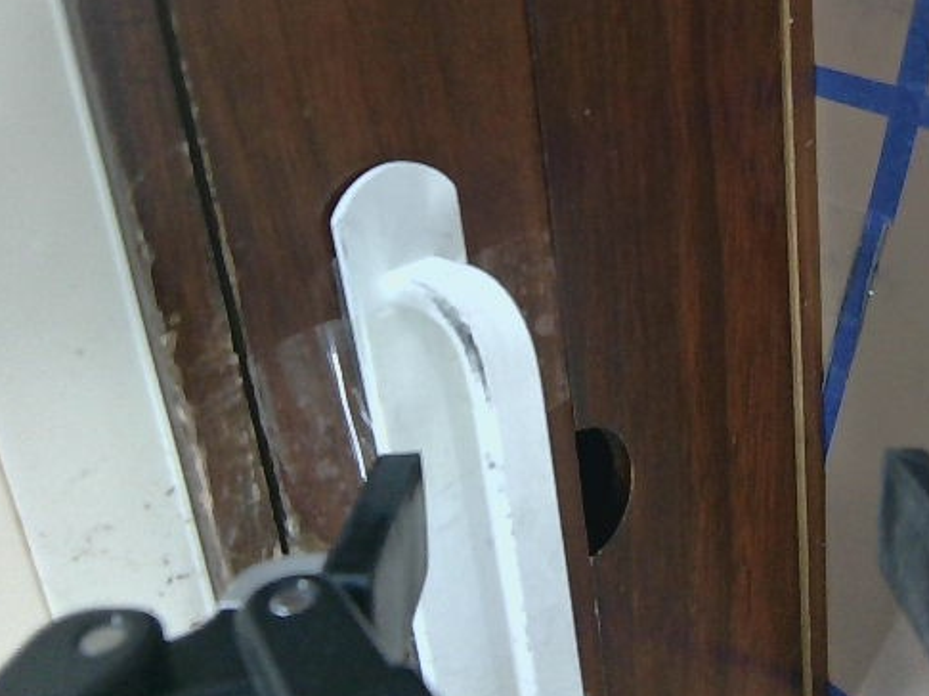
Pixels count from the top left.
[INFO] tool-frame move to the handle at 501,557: 3 centimetres left; 3 centimetres down; 1 centimetre forward
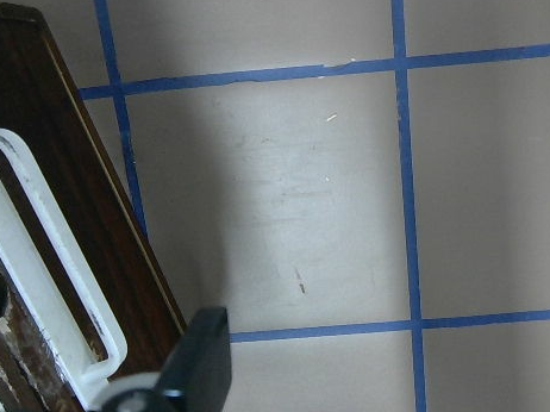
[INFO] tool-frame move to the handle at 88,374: 18 centimetres left; 11 centimetres down; 15 centimetres forward
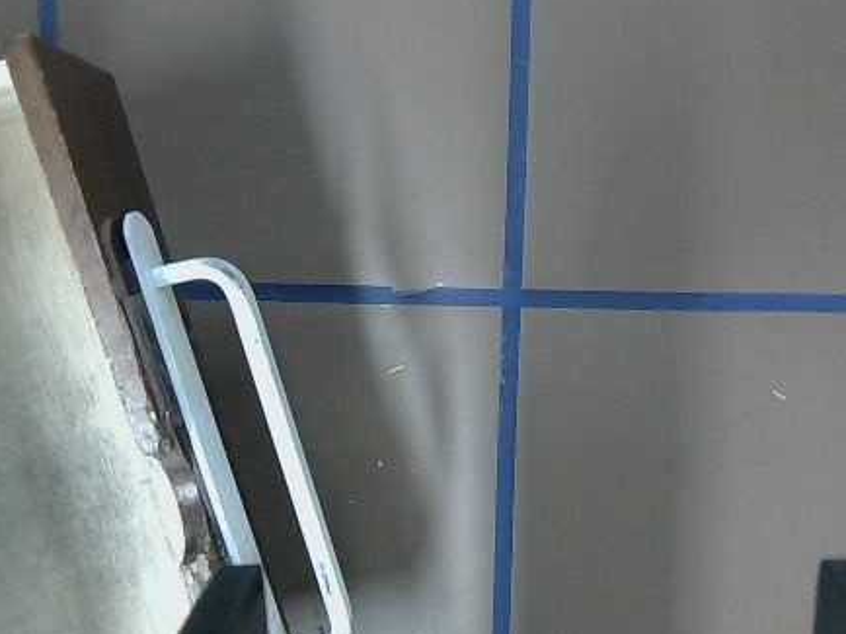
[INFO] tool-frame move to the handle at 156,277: 13 centimetres left; 3 centimetres up; 17 centimetres forward
